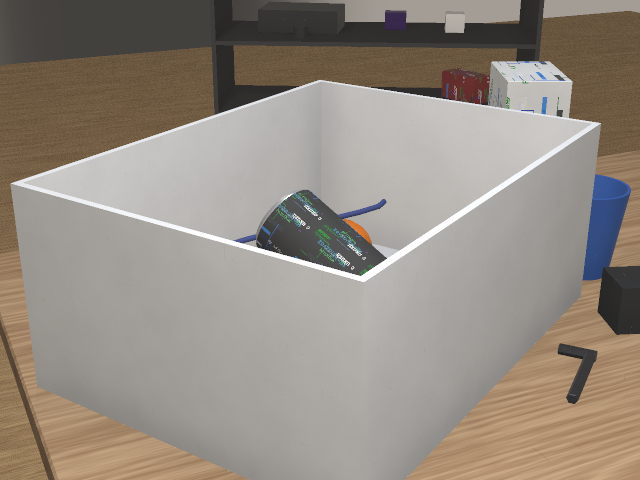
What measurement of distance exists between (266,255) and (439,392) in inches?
6.95

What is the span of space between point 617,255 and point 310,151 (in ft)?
1.12

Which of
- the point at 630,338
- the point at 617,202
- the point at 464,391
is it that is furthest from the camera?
the point at 617,202

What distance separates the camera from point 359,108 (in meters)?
0.96

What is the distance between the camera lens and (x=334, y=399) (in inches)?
22.42

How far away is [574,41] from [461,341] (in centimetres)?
532.0

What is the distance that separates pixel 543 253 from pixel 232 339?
0.30 m

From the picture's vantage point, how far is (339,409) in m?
0.57

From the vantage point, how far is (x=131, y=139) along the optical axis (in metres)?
3.73

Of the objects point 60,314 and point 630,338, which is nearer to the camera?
point 60,314

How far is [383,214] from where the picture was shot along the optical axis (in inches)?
39.01

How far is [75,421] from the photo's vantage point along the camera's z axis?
70.2cm

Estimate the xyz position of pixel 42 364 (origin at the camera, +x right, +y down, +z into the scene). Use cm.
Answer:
(-21.6, 9.7, 73.4)

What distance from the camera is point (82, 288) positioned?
67.4cm

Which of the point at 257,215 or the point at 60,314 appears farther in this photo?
the point at 257,215

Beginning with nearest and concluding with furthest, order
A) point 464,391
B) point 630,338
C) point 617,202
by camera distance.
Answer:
point 464,391 → point 630,338 → point 617,202

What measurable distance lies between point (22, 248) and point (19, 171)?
110.55 inches

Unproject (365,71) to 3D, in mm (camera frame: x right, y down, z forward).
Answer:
(235, -871, 4876)

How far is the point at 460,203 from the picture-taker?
934mm

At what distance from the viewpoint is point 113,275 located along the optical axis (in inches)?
25.59

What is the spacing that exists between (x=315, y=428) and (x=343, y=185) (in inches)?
18.01

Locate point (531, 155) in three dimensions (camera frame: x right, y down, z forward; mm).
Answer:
(196, -78, 875)

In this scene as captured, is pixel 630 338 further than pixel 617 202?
No
